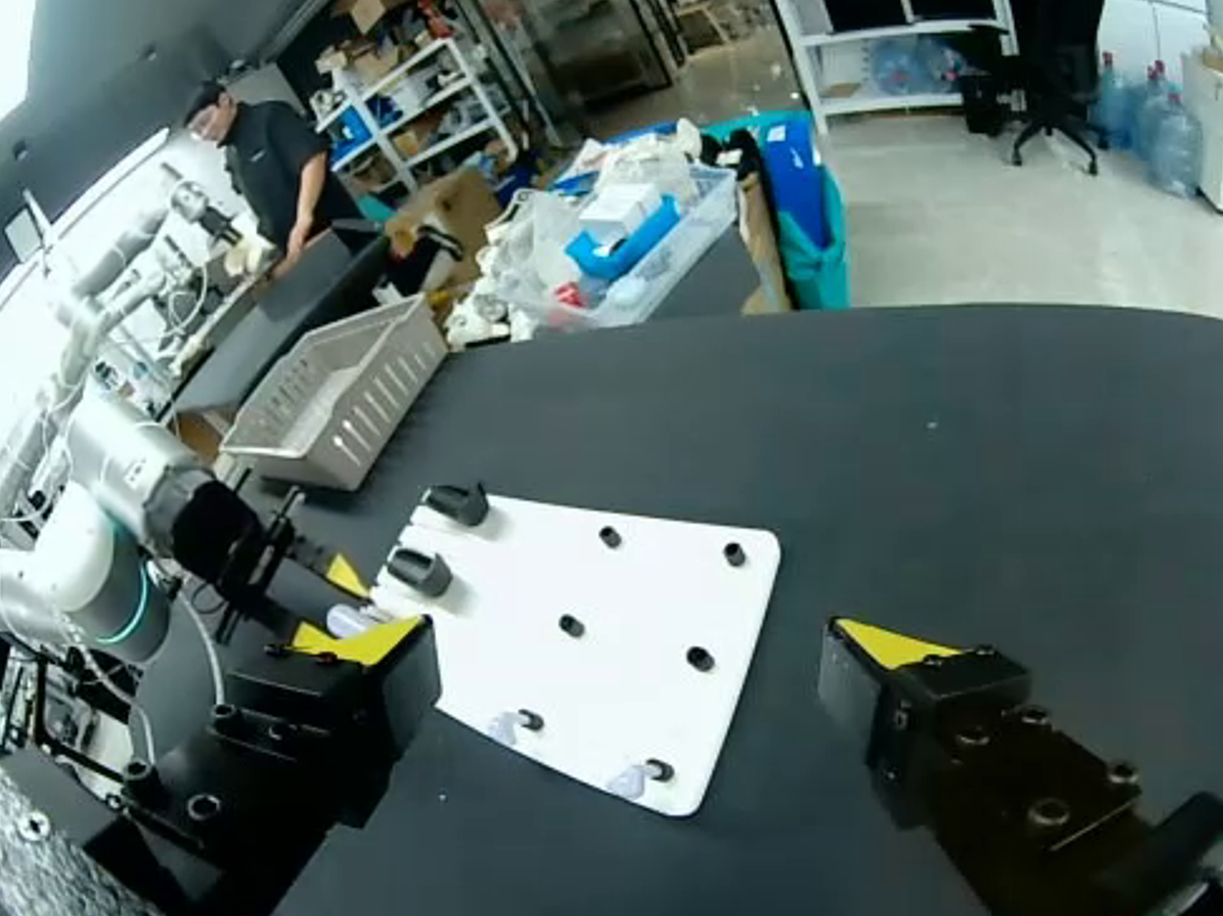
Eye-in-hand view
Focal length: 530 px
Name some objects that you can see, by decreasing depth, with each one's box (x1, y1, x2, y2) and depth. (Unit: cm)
1. cardboard box: [350, 43, 403, 86]; 283.6 cm
2. cardboard box: [385, 166, 501, 284]; 267.0 cm
3. clear plastic bin: [496, 166, 737, 330]; 70.1 cm
4. gray plastic basket: [221, 297, 448, 488]; 68.7 cm
5. black knob: [423, 483, 491, 528]; 36.1 cm
6. black knob: [388, 546, 453, 599]; 32.4 cm
7. white pegboard: [372, 496, 780, 815]; 27.2 cm

